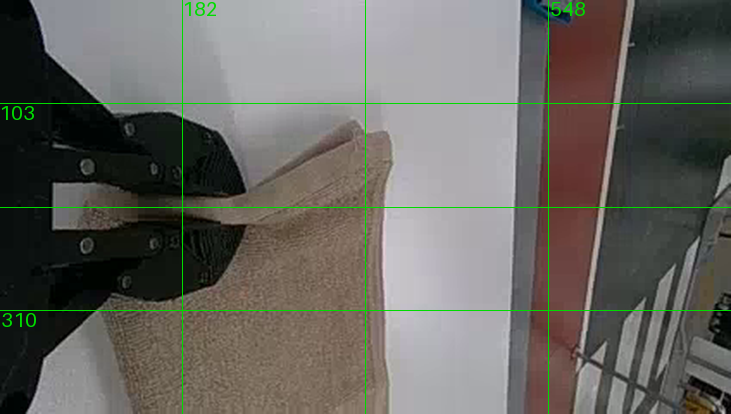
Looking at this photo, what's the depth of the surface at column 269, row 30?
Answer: 19 centimeters
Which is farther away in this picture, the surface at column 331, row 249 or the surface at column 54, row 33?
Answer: the surface at column 331, row 249
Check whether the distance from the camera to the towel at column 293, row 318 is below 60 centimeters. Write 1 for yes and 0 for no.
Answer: 1
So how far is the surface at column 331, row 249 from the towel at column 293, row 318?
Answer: 5 centimeters
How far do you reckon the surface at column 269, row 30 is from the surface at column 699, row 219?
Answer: 560 centimeters
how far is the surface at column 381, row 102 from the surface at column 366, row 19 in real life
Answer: 5 centimeters
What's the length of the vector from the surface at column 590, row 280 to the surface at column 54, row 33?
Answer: 324 centimeters
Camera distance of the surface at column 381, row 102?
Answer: 24 centimeters
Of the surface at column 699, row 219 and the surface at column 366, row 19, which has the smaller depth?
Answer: the surface at column 366, row 19
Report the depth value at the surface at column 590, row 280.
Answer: 277 centimeters
